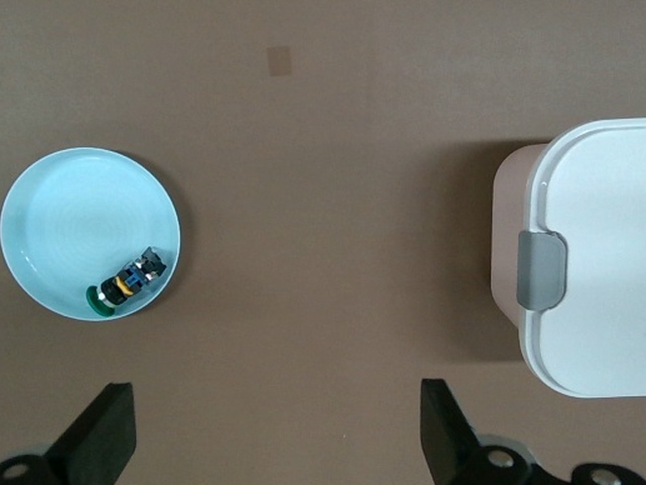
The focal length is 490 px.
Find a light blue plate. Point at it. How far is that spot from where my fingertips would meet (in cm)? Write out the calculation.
Where the fingertips would meet: pixel (281, 389), depth ≈ 16.4 cm
Light blue plate: pixel (86, 208), depth ≈ 51.4 cm
Forward = object depth − fingertip depth = 51.4 − 16.4 = 35.0 cm
Right of the fingertips ≈ -22.9 cm
Down from the fingertips ≈ -6.0 cm
Distance = √(forward² + right² + down²) = √(35.0² + (-22.9)² + (-6.0)²) = 42.3 cm
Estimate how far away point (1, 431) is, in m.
0.547
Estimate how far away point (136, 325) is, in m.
0.537
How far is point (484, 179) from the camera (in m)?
0.532
